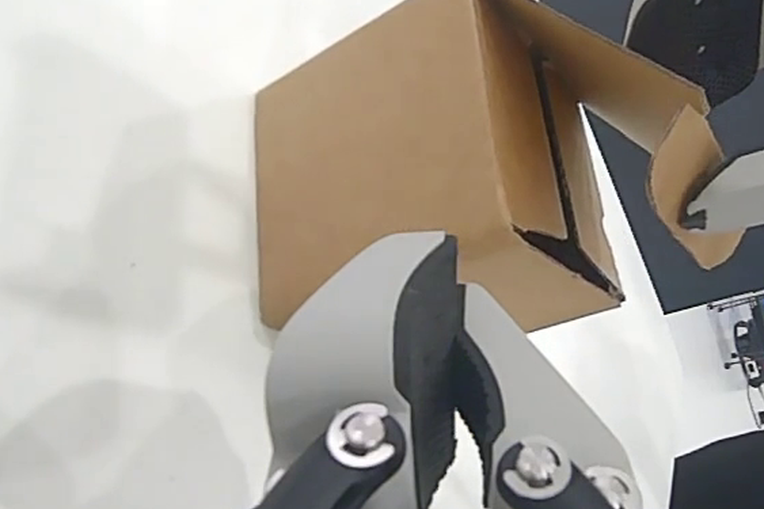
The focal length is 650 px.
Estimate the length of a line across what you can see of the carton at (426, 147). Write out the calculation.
Physical span ≈ 13.5 cm
Edge pixels: (255, 147), (719, 147)
Apparent span = 719 - 255 = 464 px
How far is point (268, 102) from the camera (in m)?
0.207
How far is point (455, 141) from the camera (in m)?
0.163
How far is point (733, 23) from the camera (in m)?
0.174
